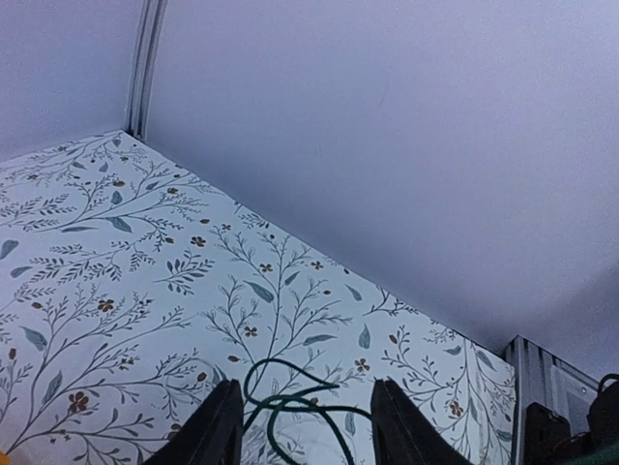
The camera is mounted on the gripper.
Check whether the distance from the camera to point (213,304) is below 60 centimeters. Yes
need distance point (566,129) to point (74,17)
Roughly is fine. 66 centimeters
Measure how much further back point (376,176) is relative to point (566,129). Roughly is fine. 13 centimeters
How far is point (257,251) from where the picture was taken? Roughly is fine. 36 centimeters
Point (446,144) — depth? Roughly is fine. 34 centimeters
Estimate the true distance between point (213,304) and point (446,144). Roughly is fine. 29 centimeters
